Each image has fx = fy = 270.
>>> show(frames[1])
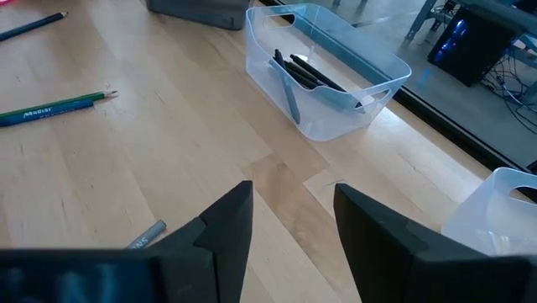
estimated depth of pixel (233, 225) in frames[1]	79 mm
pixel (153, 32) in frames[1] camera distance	437 mm
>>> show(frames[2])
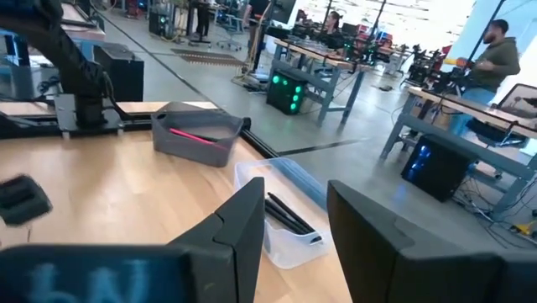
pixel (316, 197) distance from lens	595 mm
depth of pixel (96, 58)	2424 mm
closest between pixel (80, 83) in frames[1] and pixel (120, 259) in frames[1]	pixel (120, 259) in frames[1]
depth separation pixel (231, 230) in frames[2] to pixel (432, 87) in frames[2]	2932 mm
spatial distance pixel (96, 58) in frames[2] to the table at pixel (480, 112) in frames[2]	3517 mm
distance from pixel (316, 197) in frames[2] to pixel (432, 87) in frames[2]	3067 mm
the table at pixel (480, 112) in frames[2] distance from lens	2473 mm
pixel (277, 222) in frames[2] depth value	514 mm
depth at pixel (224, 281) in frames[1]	74 mm
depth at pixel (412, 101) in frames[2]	3139 mm
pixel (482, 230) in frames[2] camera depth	2334 mm
